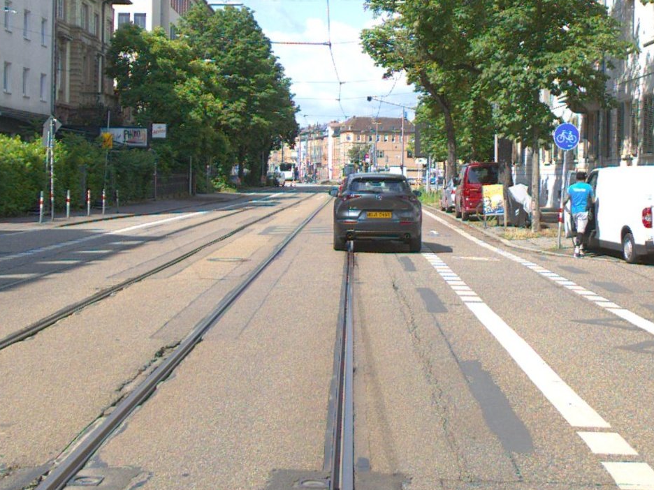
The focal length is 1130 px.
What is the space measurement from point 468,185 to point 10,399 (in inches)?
1268

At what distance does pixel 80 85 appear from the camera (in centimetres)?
6826

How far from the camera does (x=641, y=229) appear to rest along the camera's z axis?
72.5ft

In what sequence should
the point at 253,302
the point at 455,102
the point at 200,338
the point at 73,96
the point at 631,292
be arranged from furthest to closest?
the point at 73,96, the point at 455,102, the point at 631,292, the point at 253,302, the point at 200,338

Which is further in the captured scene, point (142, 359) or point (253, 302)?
point (253, 302)

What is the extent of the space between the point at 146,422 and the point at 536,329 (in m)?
5.26

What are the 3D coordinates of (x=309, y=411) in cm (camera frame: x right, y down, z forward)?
(-11, 102, 735)

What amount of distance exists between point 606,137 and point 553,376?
32.7 metres

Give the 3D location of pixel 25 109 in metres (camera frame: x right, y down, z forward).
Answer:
(-15.45, -6.65, 58.41)

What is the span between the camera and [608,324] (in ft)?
38.9

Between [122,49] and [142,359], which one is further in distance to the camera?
[122,49]

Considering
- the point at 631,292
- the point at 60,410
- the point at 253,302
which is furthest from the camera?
the point at 631,292

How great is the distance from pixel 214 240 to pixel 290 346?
15.9 metres

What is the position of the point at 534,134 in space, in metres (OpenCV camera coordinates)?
(5.56, -2.82, 30.00)

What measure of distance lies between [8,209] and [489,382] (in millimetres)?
30073

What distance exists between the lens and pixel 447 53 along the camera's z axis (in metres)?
36.3

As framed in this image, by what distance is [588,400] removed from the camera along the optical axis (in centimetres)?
778

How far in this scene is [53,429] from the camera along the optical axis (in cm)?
681

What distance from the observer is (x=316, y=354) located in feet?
31.7

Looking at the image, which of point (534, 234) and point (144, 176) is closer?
point (534, 234)

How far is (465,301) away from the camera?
1376cm

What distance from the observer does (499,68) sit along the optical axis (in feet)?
118

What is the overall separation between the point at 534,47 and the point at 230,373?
23187 mm
